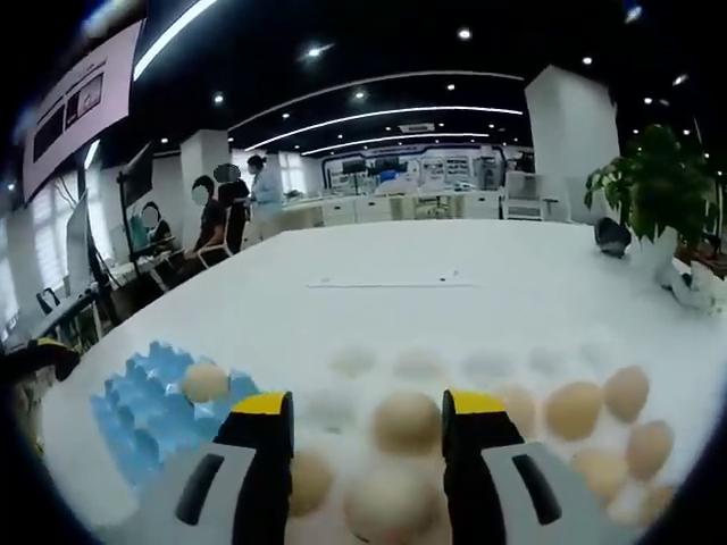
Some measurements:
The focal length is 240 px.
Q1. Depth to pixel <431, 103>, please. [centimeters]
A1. Somewhere near 371.7 centimeters.

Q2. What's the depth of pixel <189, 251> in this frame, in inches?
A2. About 69.6 inches.

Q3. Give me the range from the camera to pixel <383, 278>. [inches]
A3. Close to 16.1 inches.

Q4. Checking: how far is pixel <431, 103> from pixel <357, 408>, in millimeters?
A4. That's roughly 5247 millimeters.

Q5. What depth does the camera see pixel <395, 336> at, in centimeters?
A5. Roughly 25.7 centimeters.

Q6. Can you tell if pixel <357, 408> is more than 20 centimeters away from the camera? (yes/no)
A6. No

